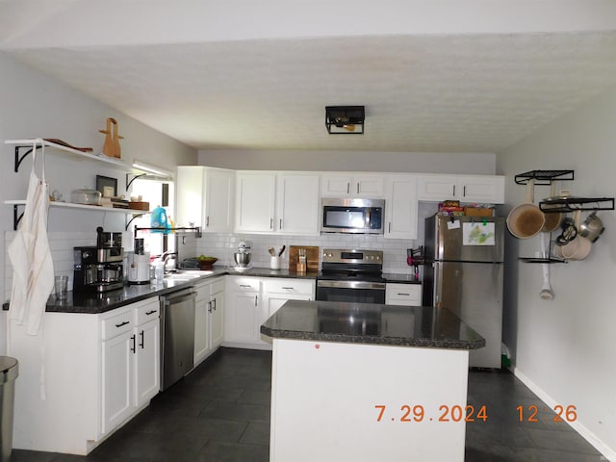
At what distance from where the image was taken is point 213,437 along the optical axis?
2.78 meters

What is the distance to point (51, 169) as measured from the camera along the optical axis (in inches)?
114

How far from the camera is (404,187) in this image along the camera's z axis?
4.83 metres

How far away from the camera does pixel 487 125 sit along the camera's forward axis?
380cm

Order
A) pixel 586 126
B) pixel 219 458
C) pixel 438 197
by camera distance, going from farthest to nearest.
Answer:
pixel 438 197, pixel 586 126, pixel 219 458

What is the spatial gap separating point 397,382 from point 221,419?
1567 millimetres

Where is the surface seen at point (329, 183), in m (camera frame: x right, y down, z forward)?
(0.26, -0.57, 4.93)

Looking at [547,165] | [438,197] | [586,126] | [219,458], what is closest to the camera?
[219,458]

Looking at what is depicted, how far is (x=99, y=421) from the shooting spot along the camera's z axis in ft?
8.30

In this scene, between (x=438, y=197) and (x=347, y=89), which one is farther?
(x=438, y=197)

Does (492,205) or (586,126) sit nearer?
(586,126)

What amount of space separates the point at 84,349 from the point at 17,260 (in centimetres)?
65

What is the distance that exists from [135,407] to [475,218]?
3.51m

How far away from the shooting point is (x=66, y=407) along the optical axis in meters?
2.54

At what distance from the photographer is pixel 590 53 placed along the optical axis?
226 centimetres

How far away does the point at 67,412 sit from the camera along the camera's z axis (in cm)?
254

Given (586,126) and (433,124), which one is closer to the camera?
(586,126)

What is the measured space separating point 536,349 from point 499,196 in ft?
5.78

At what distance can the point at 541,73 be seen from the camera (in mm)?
2555

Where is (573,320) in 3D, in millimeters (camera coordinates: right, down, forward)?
(2014, 684, 3154)

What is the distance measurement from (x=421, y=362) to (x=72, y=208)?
264 cm

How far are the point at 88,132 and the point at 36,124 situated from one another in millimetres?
522

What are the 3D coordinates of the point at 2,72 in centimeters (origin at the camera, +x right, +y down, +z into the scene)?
(-185, -96, 251)
